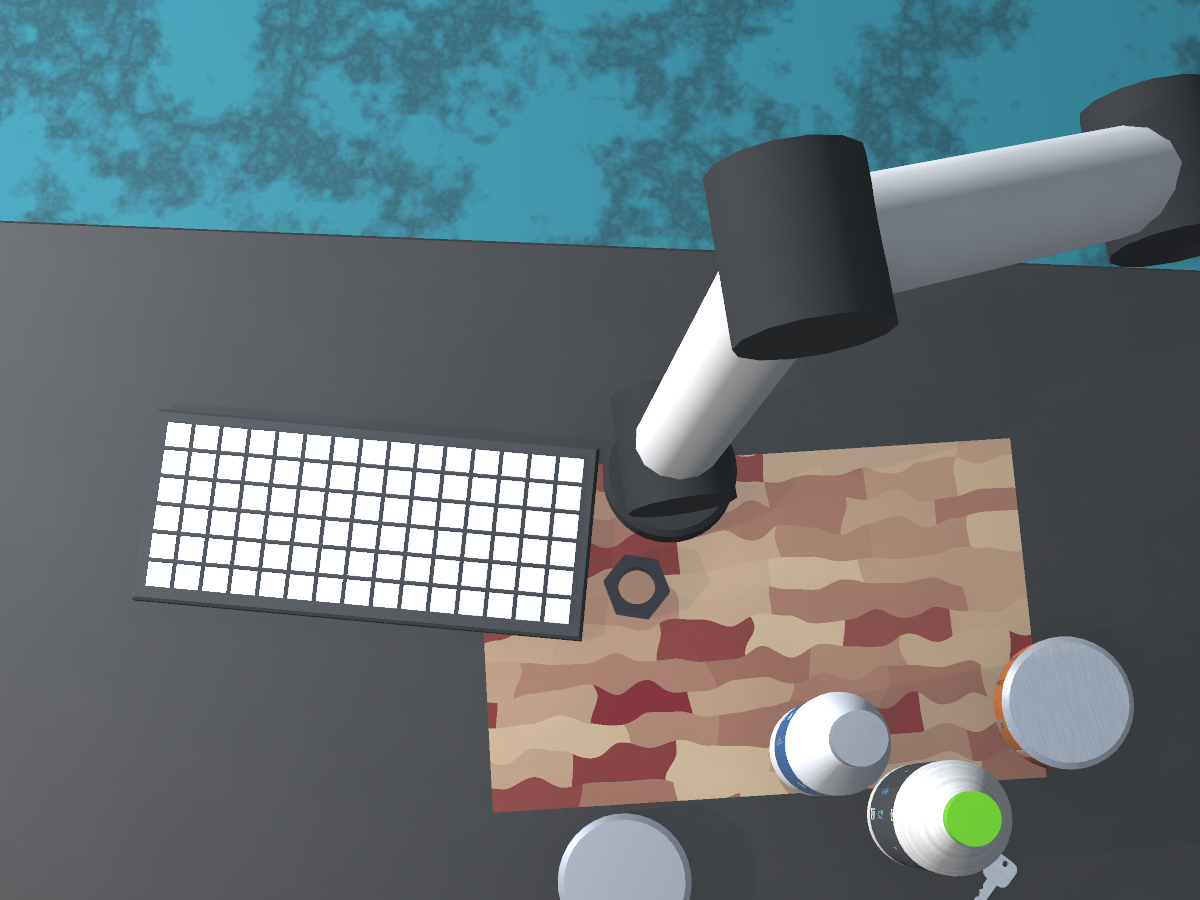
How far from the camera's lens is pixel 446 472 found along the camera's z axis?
1.224m

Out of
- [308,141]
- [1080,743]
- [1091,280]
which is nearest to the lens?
[1080,743]

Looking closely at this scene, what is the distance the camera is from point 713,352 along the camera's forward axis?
836 millimetres

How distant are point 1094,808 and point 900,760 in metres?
0.130

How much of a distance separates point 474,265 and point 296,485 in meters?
0.197

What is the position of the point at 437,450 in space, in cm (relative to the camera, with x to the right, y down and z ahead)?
(-10.9, 0.0, 122.4)

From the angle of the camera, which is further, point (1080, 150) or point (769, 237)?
point (1080, 150)

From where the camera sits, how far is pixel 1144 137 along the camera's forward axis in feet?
2.783

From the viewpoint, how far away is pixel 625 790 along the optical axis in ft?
3.927

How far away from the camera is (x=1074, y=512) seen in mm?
1229

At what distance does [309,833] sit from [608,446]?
32.1 centimetres

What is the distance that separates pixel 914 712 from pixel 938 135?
1.121 m

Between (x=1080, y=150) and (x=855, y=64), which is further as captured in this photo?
(x=855, y=64)

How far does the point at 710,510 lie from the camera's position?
3.923 feet

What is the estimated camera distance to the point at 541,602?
1.204 meters

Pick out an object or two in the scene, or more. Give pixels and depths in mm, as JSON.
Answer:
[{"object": "nut", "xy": [642, 566], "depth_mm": 1204}, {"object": "can", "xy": [1063, 703], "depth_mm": 1170}]

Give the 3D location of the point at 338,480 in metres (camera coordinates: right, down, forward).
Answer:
(-0.175, 0.020, 1.221)

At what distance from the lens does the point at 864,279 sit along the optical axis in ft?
2.332
